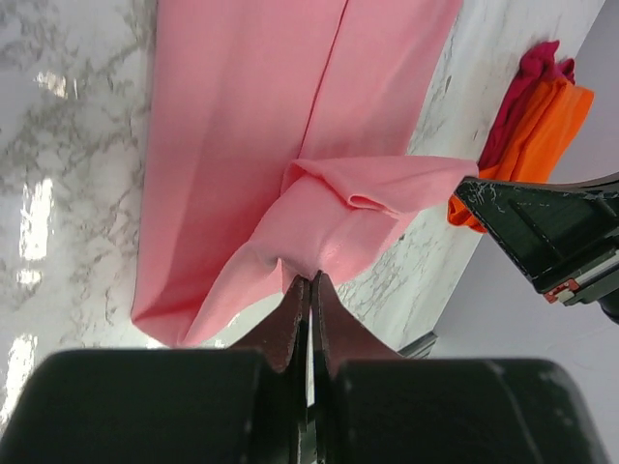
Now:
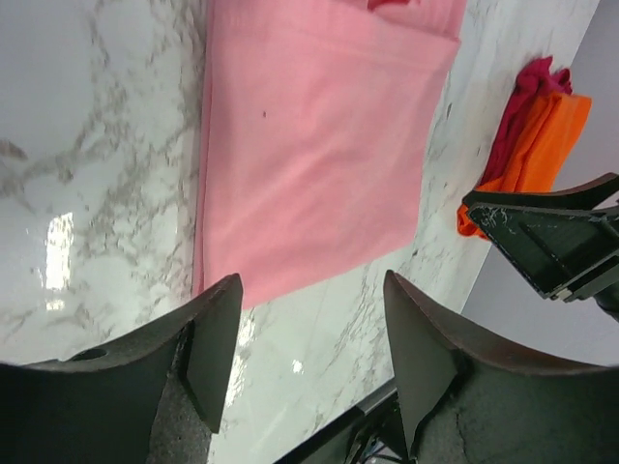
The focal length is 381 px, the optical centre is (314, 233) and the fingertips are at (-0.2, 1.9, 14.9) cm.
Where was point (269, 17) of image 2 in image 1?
out of view
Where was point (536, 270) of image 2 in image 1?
[524, 251]
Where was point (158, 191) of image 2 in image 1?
[98, 124]
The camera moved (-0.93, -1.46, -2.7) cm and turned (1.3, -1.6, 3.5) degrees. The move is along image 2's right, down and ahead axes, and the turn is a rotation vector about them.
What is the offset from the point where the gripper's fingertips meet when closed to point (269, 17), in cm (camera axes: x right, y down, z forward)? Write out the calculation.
In image 1: out of view, so can't triangulate
Depth by eye ~ 17.0 cm
Right of the camera ~ -2.1 cm
Down from the camera ~ -9.8 cm
Offset = (right, down, depth) - fingertips = (-2.1, -9.8, 17.0) - (-0.2, 1.9, 14.9) = (-1.9, -11.7, 2.1) cm
Between the fingers? no
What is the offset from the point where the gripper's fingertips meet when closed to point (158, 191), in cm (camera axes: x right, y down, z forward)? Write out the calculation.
In image 1: (98, 124)
Lens distortion: small
Without the rotation = (98, 124) rotated by (-1.3, 1.6, -3.5) degrees = (107, 148)
Shift in x = 107 - 158 = -51 px
Pixels from centre = 107 - 314 = -207 px
Depth = (focal length * move right - pixels from centre * move ahead) / shift = (381 * (-0.93) - (-207) * (-2.7)) / (-51) = (-354.33 - 558.9) / (-51) = -913.23 / (-51) = 17.9 cm
Right of the camera = (x - centre x) * depth / focal length = (158 - 314) * 17.9 / 381 = -7.3 cm
Down from the camera = (y - centre y) * depth / focal length = (191 - 233) * 17.9 / 381 = -2.0 cm
Offset = (right, down, depth) - fingertips = (-7.3, -2.0, 17.9) - (-0.2, 1.9, 14.9) = (-7.1, -3.9, 3.0) cm
Between the fingers? no
